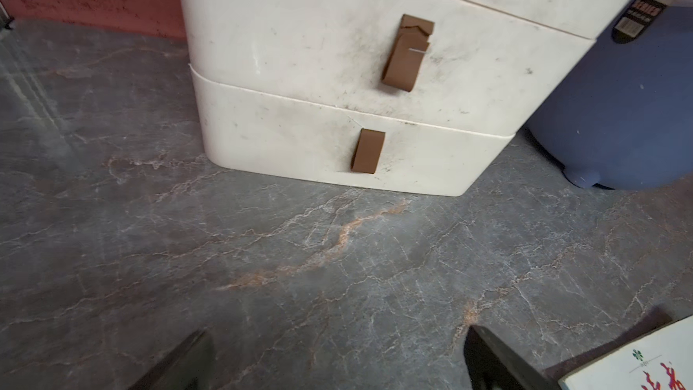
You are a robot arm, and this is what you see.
Question: Before grasping the book, what lateral and vertical alignment move is needed, in cm? Just the number. Count right and down as positive.
Answer: [+24.1, +12.9]

Question: By how much should the gripper move forward to bring its tips level with the book, in cm? Just the number.
Answer: 5.5

